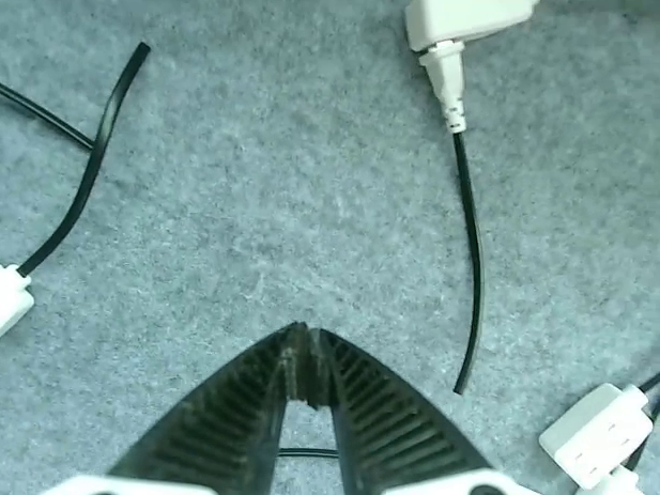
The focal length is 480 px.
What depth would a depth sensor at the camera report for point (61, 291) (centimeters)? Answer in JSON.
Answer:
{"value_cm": 24.0}
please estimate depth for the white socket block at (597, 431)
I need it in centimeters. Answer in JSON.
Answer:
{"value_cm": 23.6}
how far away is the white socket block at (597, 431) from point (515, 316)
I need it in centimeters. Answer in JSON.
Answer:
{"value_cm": 6.8}
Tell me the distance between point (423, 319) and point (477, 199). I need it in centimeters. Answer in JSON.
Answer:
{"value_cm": 6.7}
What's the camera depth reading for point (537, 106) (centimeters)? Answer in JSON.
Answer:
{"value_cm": 23.6}
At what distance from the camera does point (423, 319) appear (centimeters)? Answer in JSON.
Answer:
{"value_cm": 24.6}
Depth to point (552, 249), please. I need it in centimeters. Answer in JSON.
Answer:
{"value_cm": 24.4}
